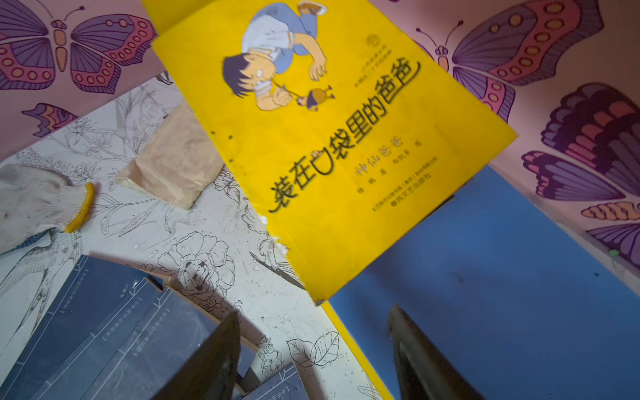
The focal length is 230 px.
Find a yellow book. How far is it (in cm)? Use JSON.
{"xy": [350, 135], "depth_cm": 13.6}
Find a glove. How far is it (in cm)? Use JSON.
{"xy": [47, 199], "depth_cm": 33.3}
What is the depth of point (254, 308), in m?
0.295
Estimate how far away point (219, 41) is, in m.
0.162
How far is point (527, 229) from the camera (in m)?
0.196
